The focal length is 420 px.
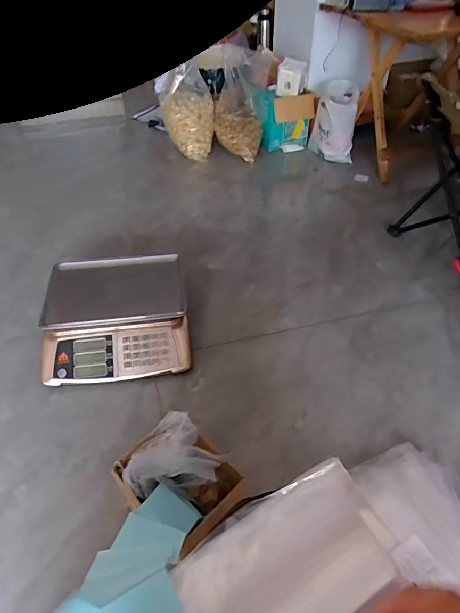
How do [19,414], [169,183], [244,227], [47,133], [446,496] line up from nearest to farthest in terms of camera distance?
1. [446,496]
2. [19,414]
3. [244,227]
4. [169,183]
5. [47,133]

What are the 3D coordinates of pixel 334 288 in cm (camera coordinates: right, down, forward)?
(27.4, -4.7, 109.0)

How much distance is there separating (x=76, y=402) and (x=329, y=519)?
0.677 m

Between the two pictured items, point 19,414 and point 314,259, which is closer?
point 19,414

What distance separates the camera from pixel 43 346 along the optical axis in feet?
3.024

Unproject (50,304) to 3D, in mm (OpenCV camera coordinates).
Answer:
(-414, -4, 959)

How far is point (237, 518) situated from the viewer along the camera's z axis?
0.364 m

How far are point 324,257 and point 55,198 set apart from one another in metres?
0.898

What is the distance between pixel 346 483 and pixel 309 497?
3.7cm

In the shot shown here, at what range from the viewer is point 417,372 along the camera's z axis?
3.089 ft

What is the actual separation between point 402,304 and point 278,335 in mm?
361

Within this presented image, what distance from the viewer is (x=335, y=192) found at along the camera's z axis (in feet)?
5.111

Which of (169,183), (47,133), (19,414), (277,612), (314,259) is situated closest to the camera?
(277,612)

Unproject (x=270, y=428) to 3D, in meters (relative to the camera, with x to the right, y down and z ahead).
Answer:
(0.083, 0.251, 0.854)

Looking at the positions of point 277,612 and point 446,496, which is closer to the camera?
point 277,612

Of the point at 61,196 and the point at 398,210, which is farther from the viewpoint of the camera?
the point at 398,210

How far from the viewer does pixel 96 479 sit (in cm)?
77.4

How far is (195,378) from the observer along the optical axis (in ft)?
3.054

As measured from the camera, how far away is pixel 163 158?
1637 mm

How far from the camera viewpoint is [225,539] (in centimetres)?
34.3

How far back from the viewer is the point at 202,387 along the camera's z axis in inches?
36.02

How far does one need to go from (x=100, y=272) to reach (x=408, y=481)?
0.803m

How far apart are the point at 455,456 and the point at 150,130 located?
1773 millimetres
